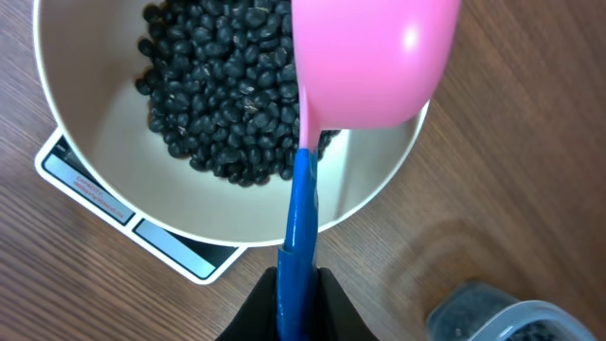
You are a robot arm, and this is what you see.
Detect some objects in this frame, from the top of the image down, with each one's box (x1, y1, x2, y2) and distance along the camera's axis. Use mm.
- white bowl: [34, 0, 427, 246], 141 mm
- black bean: [244, 8, 267, 29], 168 mm
- black bean: [281, 14, 293, 36], 172 mm
- black bean: [148, 23, 166, 41], 168 mm
- black bean: [217, 26, 234, 45], 166 mm
- black bean: [167, 26, 186, 41], 167 mm
- black bean: [233, 31, 248, 49], 168 mm
- black bean: [137, 38, 155, 57], 170 mm
- black bean: [173, 40, 193, 55], 167 mm
- black bean: [258, 70, 276, 88], 170 mm
- black bean: [135, 79, 152, 96], 174 mm
- black bean: [278, 82, 298, 99], 174 mm
- black bean: [252, 111, 271, 128], 173 mm
- white digital kitchen scale: [35, 129, 246, 285], 237 mm
- black bean: [168, 141, 187, 158], 181 mm
- black bean: [248, 147, 262, 165], 183 mm
- black bean: [280, 167, 294, 181], 196 mm
- clear plastic cup: [427, 282, 596, 341], 264 mm

